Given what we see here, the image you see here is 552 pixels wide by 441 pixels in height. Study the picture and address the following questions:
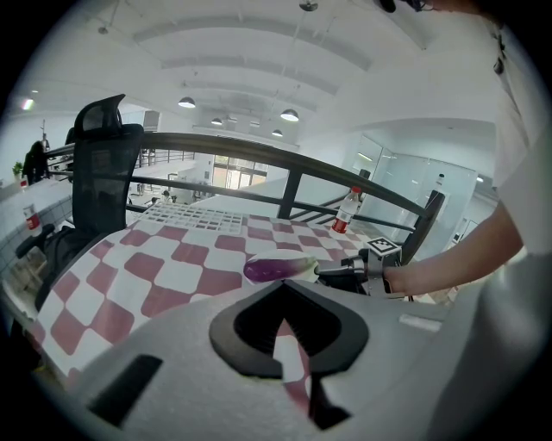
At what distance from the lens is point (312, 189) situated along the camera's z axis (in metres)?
2.29

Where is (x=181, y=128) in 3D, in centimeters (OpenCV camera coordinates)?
(-380.3, -351.3, 368.0)

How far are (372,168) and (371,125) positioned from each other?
186.9cm

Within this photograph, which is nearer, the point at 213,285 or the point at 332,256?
the point at 213,285

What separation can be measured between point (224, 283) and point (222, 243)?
5.39 inches

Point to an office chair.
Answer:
(100, 168)

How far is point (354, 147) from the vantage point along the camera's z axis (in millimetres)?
2857

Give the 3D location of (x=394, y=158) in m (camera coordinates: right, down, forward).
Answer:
(3.459, -1.873, 3.020)

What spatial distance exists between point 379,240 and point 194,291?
1.383 ft

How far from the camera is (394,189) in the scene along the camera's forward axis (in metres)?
3.08

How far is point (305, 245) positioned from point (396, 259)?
283 mm

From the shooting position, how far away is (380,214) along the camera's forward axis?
3.45 metres

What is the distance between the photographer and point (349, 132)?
8.815 ft

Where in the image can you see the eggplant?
[279,269]

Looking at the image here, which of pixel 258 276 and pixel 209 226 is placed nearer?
pixel 258 276

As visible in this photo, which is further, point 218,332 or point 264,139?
point 264,139

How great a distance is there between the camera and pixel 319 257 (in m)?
0.41

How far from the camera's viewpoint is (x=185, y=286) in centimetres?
21.0

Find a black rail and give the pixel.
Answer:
[284, 158]

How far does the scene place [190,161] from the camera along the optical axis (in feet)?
14.87
